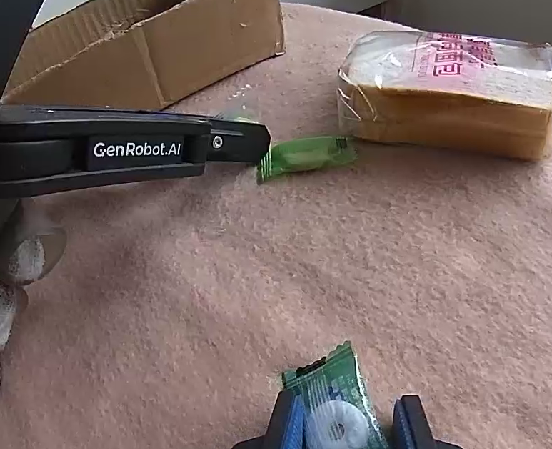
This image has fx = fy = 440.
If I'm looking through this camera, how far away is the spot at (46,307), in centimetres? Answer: The spot at (46,307) is at a depth of 17.1cm.
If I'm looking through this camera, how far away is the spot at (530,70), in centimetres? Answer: The spot at (530,70) is at a depth of 16.6cm.
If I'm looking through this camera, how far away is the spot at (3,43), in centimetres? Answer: The spot at (3,43) is at a depth of 9.7cm.
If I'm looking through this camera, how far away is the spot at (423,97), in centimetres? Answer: The spot at (423,97) is at a depth of 17.7cm.
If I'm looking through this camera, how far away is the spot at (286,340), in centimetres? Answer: The spot at (286,340) is at a depth of 14.1cm.
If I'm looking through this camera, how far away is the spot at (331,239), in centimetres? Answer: The spot at (331,239) is at a depth of 17.1cm.
